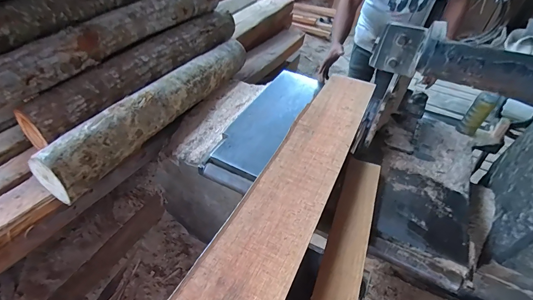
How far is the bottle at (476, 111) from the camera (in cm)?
100.4
